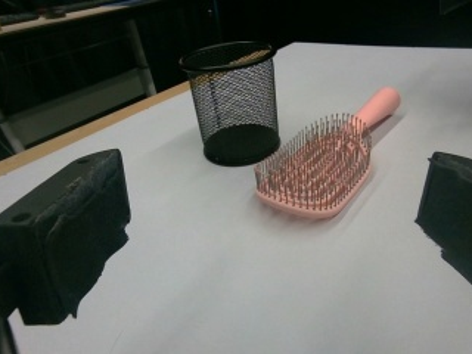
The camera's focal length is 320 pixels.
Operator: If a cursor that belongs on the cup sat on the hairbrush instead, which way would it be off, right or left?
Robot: Right
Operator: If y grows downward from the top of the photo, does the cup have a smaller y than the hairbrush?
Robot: Yes
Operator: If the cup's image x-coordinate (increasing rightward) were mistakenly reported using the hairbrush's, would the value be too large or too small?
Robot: Too large
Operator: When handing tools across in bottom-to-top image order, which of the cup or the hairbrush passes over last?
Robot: The cup
